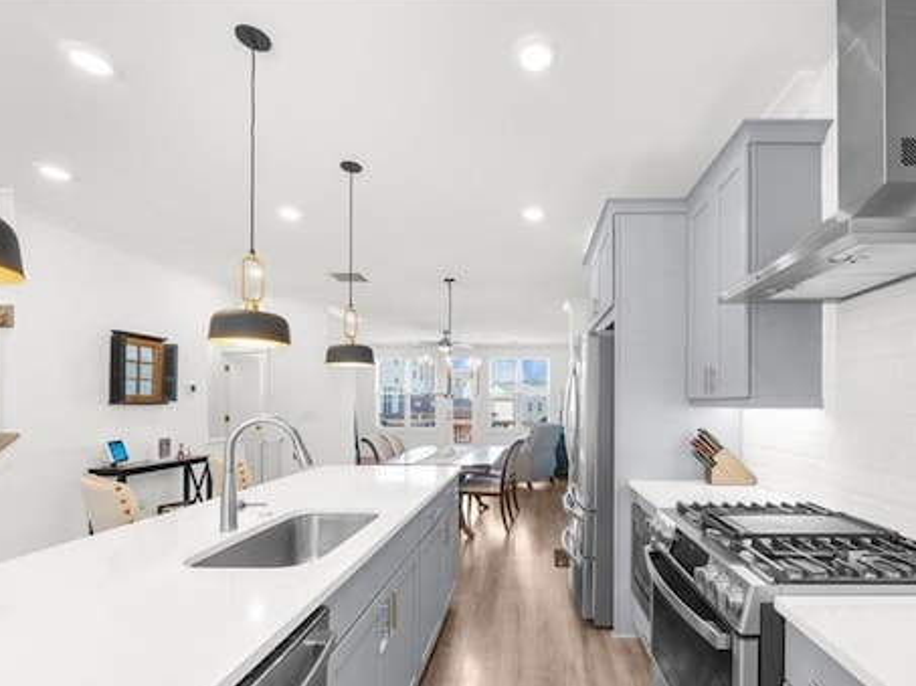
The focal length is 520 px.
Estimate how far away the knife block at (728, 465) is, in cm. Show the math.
Edge pixels: (706, 478), (757, 478)
True size ≈ 27.0 cm
Size in pixels = 757 − 706 = 51 px
Depth = focal length × true size / size in pixels = 520 × 27.0 / 51 = 275.3 cm
